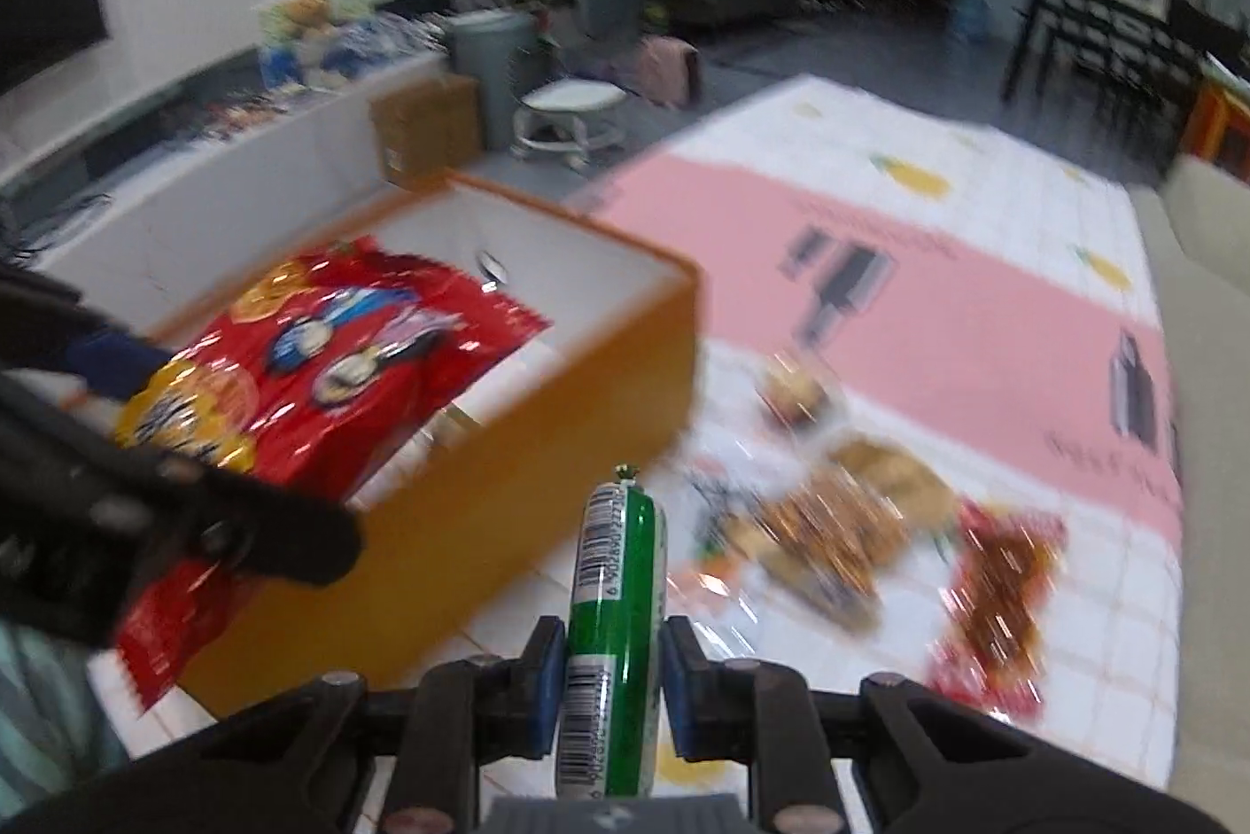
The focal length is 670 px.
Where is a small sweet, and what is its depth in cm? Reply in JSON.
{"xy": [795, 396], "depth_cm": 37.1}
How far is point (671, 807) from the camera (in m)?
0.055
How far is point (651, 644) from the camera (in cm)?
13.8
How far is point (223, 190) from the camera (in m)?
1.232
